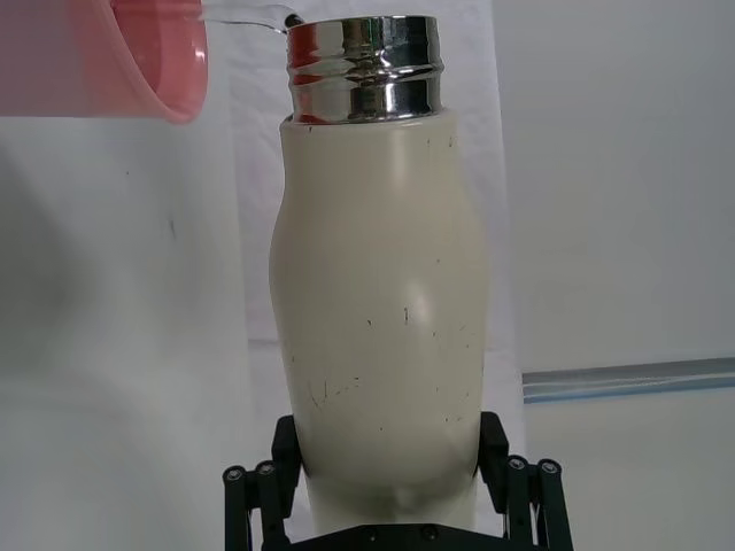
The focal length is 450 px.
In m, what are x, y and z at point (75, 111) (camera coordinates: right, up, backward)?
(-0.077, 0.044, -0.116)

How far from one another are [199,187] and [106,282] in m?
0.16

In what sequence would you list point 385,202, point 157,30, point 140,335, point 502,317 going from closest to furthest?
point 385,202 < point 157,30 < point 140,335 < point 502,317

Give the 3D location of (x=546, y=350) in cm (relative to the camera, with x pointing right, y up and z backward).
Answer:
(28.3, -11.0, -73.1)

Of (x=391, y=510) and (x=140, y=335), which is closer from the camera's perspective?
(x=391, y=510)

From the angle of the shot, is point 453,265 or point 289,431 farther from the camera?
point 289,431

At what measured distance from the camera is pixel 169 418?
0.28 metres

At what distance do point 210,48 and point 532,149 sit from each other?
0.47 meters

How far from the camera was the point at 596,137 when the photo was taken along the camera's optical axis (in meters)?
0.68

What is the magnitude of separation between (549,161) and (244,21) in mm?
466

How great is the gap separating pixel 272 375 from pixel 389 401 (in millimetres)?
418

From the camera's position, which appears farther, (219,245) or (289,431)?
(219,245)

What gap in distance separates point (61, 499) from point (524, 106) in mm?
701

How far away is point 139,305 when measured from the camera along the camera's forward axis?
0.832 ft

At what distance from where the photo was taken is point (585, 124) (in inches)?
26.65

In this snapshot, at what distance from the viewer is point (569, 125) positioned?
0.68 m

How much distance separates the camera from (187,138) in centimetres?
34.5

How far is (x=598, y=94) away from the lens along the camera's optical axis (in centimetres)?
67.1

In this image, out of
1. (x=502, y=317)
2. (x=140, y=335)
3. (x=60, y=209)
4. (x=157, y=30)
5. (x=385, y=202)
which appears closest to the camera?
(x=385, y=202)

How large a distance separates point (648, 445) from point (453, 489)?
77.3 centimetres

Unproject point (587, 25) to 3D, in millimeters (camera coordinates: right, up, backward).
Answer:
(318, 379, -659)

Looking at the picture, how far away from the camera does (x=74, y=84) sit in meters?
0.10

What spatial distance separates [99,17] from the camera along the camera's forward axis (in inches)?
3.43
